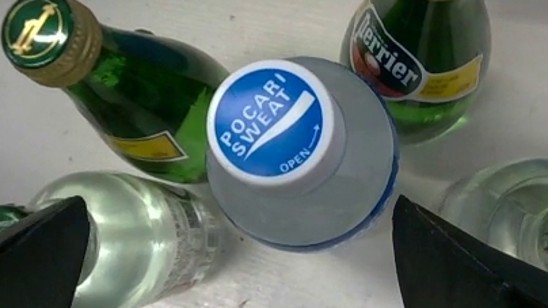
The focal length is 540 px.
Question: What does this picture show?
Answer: Several bottles and clear containers stand or lie on a pale surface, with dark gripper fingers reaching in from the lower corners.

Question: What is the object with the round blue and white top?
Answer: It is a bottle of Pocari Sweat seen from above.

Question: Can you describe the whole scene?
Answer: A camera looks down on a group of drink bottles on a light surface, with a white-capped one between two dark gripper fingers. Green glass bottles are at the upper left and upper right. Clear, see-through containers are at the lower left and right edge.

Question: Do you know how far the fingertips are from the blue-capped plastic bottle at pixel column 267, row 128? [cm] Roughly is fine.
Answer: 4

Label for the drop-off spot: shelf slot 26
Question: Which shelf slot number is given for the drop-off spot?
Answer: Slot 26

